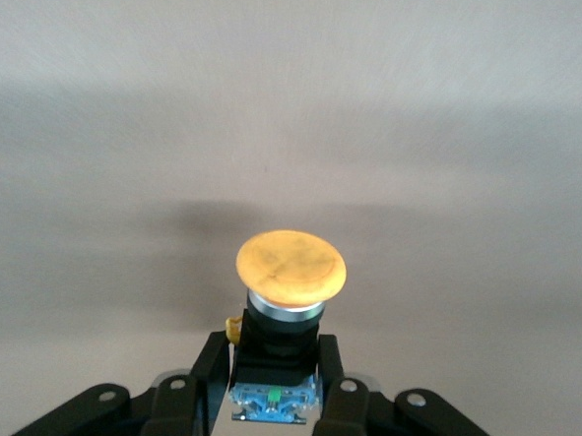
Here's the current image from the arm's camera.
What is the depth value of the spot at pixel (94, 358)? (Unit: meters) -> Depth: 0.242 meters.
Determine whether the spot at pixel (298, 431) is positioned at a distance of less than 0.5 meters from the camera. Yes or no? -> Yes
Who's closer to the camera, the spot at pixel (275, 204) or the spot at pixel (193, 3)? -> The spot at pixel (193, 3), I think.
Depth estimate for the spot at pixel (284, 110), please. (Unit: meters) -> That's 0.204 meters.
